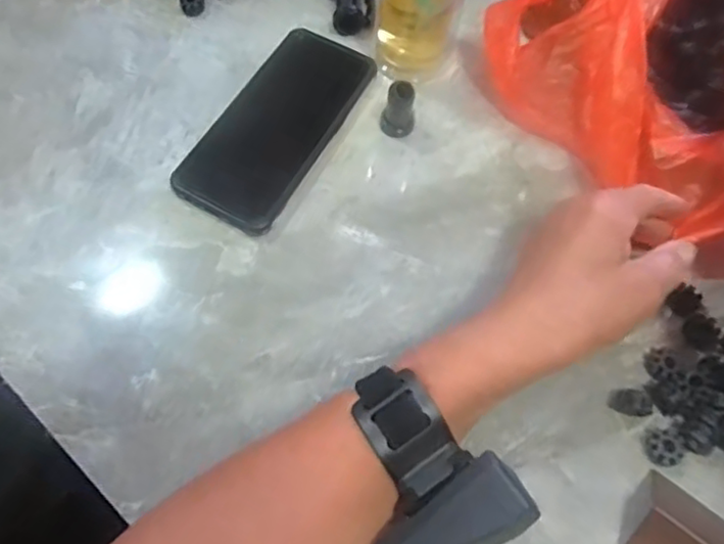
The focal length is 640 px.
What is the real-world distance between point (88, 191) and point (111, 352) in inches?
4.59

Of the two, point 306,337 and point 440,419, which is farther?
point 306,337

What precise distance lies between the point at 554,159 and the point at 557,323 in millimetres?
175

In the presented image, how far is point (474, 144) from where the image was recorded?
1.506 ft

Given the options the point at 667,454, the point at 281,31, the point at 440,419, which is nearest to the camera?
the point at 440,419

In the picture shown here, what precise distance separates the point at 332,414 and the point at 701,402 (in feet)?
0.704

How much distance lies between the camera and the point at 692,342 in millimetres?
409

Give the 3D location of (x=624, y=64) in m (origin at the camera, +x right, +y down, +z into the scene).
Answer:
(0.169, -0.134, 0.396)

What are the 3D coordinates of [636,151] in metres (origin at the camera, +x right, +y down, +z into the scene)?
(0.175, -0.078, 0.402)

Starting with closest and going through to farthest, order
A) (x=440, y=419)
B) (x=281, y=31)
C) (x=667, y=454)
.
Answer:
1. (x=440, y=419)
2. (x=667, y=454)
3. (x=281, y=31)

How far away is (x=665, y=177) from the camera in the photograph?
41.1 centimetres

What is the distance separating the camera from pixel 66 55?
0.482 meters

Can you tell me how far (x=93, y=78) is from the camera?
1.554 ft

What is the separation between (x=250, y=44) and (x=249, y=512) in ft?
1.113

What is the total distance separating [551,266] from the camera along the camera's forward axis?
333mm

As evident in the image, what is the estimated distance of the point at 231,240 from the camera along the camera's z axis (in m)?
0.426

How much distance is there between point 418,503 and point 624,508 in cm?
13.4

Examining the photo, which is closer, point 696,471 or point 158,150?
point 696,471

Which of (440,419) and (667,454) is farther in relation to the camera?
(667,454)

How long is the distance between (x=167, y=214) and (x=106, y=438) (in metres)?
0.140

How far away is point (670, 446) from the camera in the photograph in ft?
1.242

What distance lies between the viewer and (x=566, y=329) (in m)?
0.324

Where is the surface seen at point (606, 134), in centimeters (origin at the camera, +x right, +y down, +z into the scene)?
(16.1, -9.2, 41.4)
